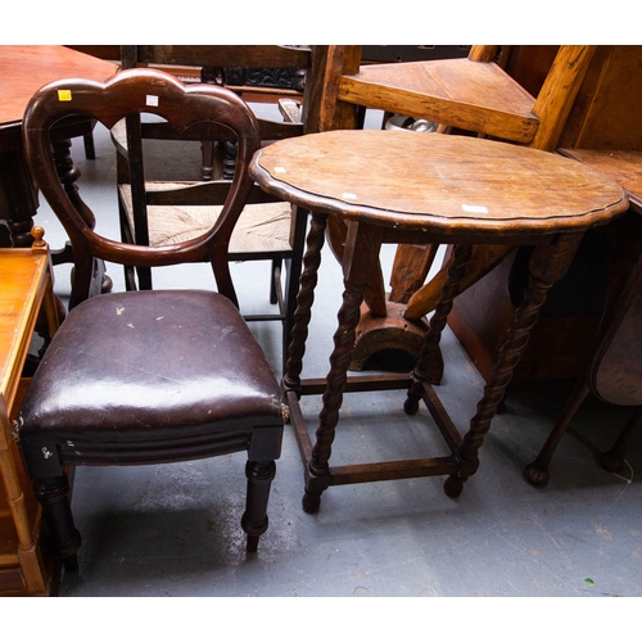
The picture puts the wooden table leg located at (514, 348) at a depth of 6 ft.
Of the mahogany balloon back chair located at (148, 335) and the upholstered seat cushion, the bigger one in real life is the mahogany balloon back chair.
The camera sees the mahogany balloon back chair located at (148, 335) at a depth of 5 ft.
